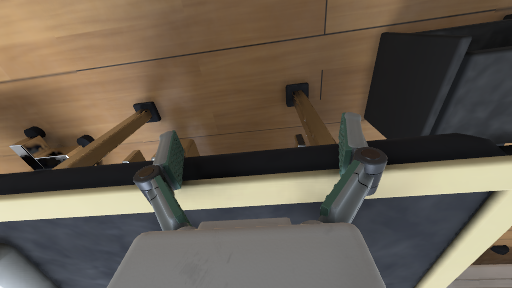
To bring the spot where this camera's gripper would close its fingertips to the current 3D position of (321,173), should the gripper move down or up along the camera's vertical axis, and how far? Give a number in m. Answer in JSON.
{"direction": "down", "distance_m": 0.030}

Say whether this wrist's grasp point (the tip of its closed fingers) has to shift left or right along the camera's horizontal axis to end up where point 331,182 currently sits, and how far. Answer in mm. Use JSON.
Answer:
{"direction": "right", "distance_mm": 53}

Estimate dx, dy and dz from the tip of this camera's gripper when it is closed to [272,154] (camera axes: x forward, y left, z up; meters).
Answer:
(0.004, -0.014, -0.019)

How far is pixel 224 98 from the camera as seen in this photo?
84.7cm

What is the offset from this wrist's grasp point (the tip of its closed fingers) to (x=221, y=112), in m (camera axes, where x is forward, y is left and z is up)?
(0.728, 0.170, 0.145)

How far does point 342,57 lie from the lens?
74.0 cm

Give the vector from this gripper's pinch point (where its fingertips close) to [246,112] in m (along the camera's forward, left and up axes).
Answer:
(0.724, 0.047, 0.145)

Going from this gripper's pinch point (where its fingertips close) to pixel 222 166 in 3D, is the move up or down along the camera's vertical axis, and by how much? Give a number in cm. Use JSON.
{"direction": "down", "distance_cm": 2.9}

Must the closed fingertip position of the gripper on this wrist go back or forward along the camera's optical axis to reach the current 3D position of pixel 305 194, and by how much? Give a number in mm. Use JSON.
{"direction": "back", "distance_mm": 22}

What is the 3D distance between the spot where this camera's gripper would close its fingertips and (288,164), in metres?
0.04

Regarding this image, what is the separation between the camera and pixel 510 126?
1.702 ft

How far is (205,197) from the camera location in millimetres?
141

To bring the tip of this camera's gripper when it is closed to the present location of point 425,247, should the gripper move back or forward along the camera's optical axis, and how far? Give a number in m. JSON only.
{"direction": "forward", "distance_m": 0.028}

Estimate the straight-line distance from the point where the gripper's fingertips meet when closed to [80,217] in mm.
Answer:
188

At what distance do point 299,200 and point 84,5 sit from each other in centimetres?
101.8

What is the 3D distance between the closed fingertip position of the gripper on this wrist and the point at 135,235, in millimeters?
167

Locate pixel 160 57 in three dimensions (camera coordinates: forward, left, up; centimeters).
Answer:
(75.9, 40.1, 36.3)

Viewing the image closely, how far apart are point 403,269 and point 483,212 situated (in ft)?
0.37

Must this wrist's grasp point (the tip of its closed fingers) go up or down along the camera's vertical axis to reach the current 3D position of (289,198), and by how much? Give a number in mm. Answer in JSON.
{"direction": "down", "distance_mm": 51}

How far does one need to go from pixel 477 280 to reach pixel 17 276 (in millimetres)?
2297
